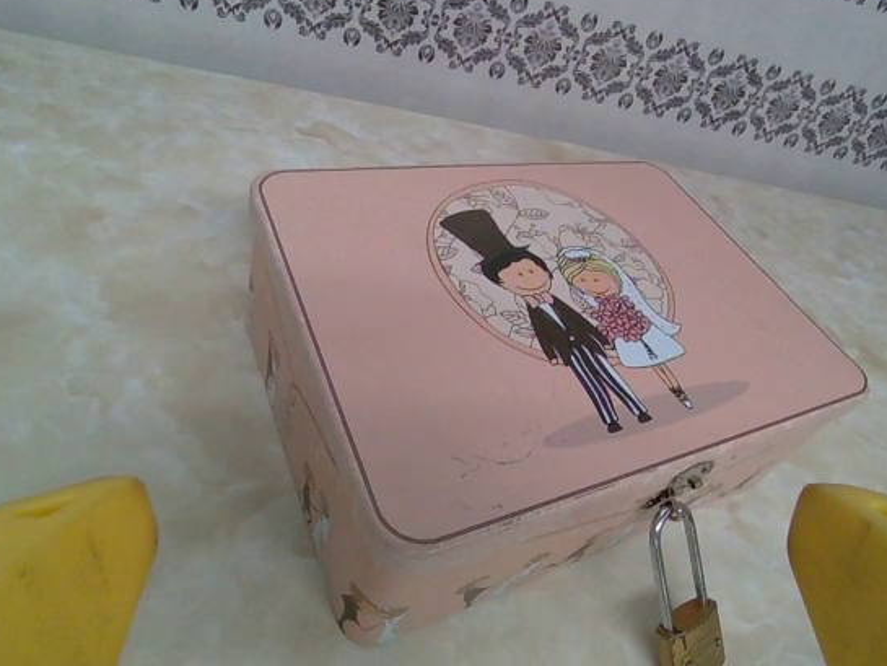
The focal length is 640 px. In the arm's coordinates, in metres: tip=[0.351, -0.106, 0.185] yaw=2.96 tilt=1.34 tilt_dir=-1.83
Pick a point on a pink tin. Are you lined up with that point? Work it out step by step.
Pink tin: at (510, 357)
Spot straight below the gripper: below the picture
Gap right in the picture ≈ 0.043 m
Gap up in the picture ≈ 0.116 m
Picture right, in the arm's axes = (cos(yaw), sin(yaw)) = (cos(2.96), sin(2.96)) = (-0.984, 0.181)
Picture up, in the arm's axes = (-sin(yaw), cos(yaw)) = (-0.181, -0.984)
Move = gap right × picture right + gap up × picture up = 0.043 × (-0.984, 0.181) + 0.116 × (-0.181, -0.984) = (-0.063, -0.106) m
Target = tip + move = (0.351, -0.106) + (-0.063, -0.106) = (0.288, -0.212) m
Length of the move = √((-0.063)² + (-0.106)²) = 0.123 m
Lined up (within 0.02 m)? 0.123 ≥ 0.02, so no
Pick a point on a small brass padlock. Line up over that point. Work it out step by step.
Small brass padlock: at (689, 626)
Spot straight below the gripper: below the picture
Gap right in the picture ≈ 0.137 m
Gap up in the picture ≈ 0.053 m
Picture right, in the arm's axes = (cos(yaw), sin(yaw)) = (cos(2.96), sin(2.96)) = (-0.984, 0.181)
Picture up, in the arm's axes = (-sin(yaw), cos(yaw)) = (-0.181, -0.984)
Move = gap right × picture right + gap up × picture up = 0.137 × (-0.984, 0.181) + 0.053 × (-0.181, -0.984) = (-0.144, -0.027) m
Target = tip + move = (0.351, -0.106) + (-0.144, -0.027) = (0.207, -0.133) m
Length of the move = √((-0.144)² + (-0.027)²) = 0.147 m
Lined up already (within 0.02 m)? 0.147 ≥ 0.02, so no
